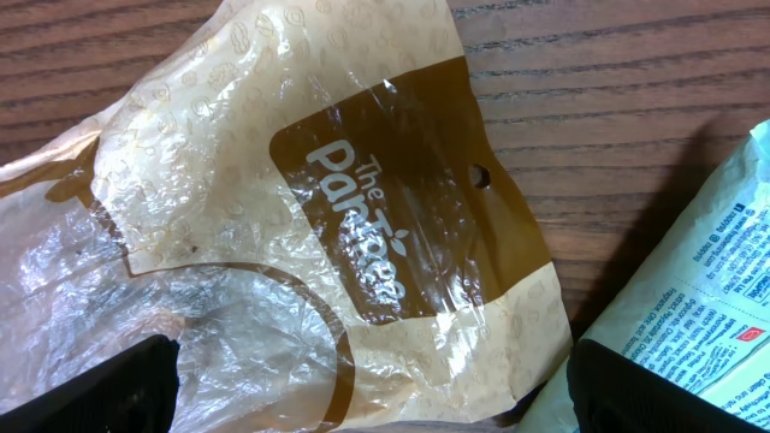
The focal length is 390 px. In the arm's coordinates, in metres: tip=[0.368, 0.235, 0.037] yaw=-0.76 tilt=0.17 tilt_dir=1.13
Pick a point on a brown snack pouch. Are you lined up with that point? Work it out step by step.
Brown snack pouch: pixel (273, 215)
Spot straight below the gripper: (385, 306)
Gap right in the picture: about -0.034 m
Gap up in the picture: about 0.027 m
Picture right, in the arm's axes = (cos(yaw), sin(yaw)) = (cos(-0.76), sin(-0.76)) = (0.725, -0.689)
Picture up, in the arm's axes = (-sin(yaw), cos(yaw)) = (0.689, 0.725)
Move = gap right * picture right + gap up * picture up = -0.034 * (0.725, -0.689) + 0.027 * (0.689, 0.725) = (-0.006, 0.043) m
Goal = tip + move = (0.368, 0.235) + (-0.006, 0.043) = (0.362, 0.278) m
Distance to move = sqrt((-0.006)^2 + 0.043^2) = 0.043 m
Lined up (within 0.02 m)? 0.043 >= 0.02, so no
